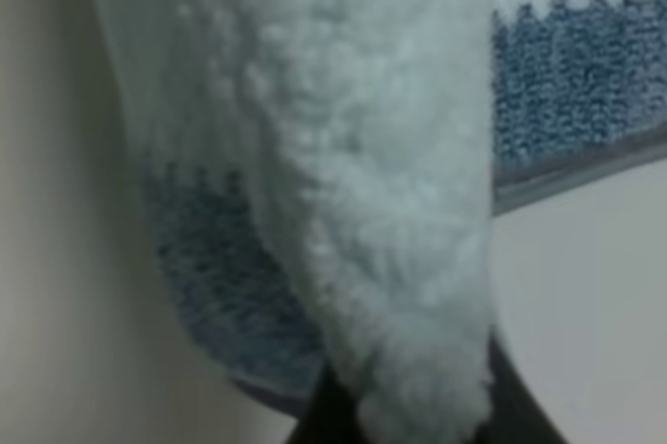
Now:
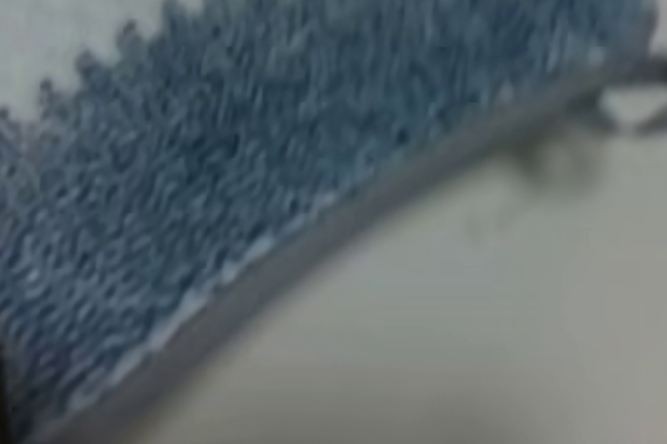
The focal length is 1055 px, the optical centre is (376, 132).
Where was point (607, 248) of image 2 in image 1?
out of view
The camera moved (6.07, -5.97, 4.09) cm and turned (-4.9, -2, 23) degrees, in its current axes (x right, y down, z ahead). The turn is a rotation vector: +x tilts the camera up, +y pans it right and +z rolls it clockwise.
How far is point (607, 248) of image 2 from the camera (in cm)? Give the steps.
In image 1: out of view, so can't triangulate
Depth by eye ≈ 24.7 cm
